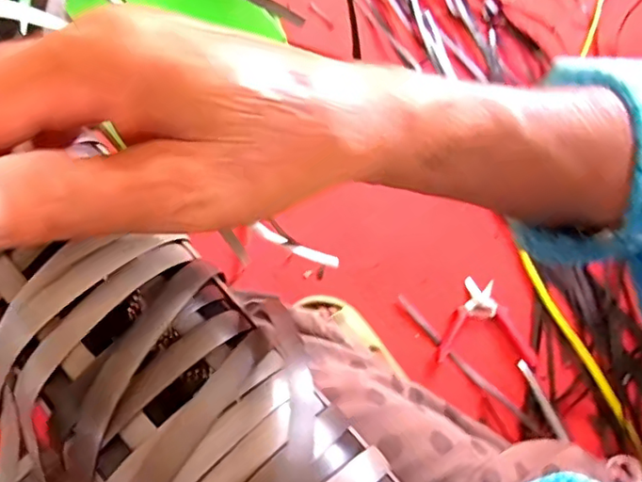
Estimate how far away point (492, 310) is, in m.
0.865
